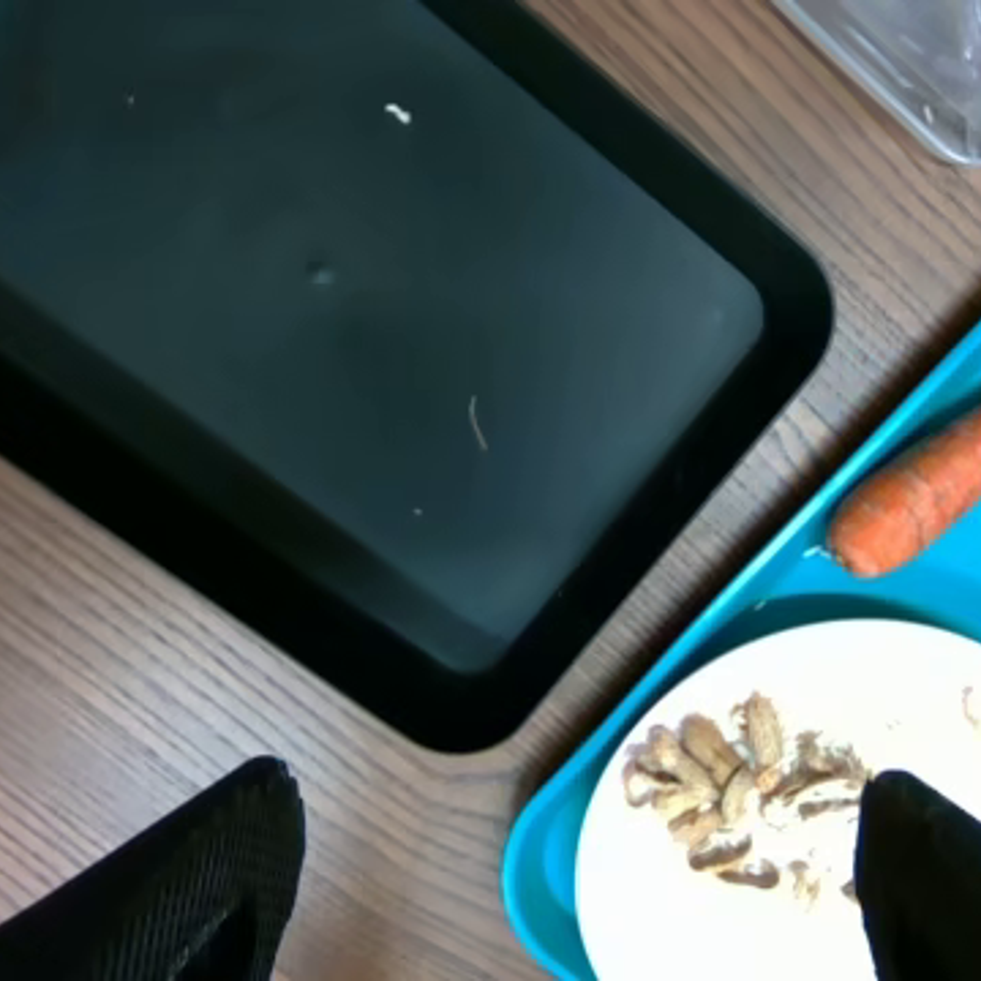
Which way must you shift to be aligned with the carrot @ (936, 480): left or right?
right
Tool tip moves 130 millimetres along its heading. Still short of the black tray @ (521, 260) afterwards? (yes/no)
yes
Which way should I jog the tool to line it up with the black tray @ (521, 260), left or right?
left
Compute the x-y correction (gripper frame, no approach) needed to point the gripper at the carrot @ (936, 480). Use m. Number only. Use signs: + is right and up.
0.110, -0.045
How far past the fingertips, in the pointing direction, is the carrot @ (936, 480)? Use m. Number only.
0.177
